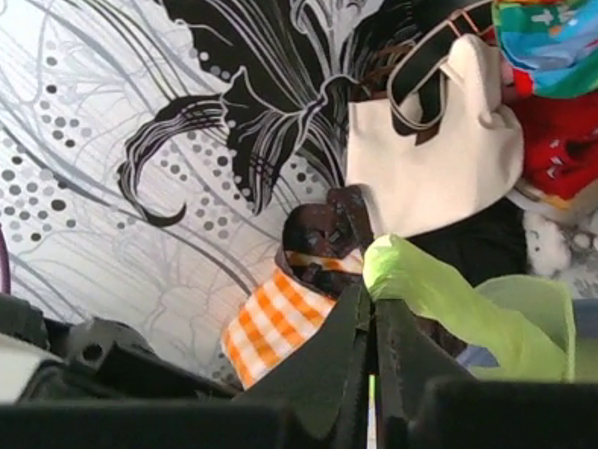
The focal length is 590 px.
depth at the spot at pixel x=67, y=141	70.7 cm.
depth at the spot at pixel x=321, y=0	78.8 cm.
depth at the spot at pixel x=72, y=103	69.2 cm.
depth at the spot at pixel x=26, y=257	73.9 cm.
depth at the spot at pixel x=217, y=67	75.8 cm.
